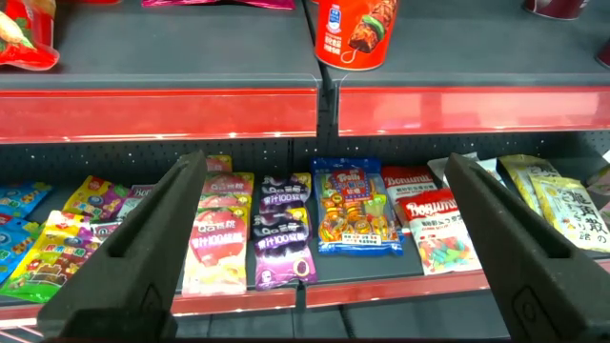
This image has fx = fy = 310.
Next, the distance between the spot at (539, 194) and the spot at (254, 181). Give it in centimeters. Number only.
65.8

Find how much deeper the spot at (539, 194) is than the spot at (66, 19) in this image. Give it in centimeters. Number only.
39.3

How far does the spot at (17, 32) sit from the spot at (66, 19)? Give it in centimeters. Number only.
10.1

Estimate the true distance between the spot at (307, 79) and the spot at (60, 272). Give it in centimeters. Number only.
56.2

